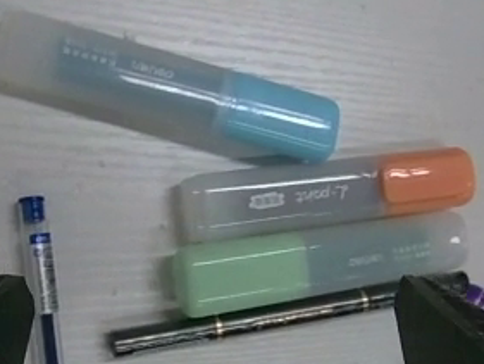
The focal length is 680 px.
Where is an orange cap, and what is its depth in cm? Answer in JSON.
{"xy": [422, 182], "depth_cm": 24.9}
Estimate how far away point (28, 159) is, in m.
0.22
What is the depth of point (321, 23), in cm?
25.7
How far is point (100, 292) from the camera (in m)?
0.22
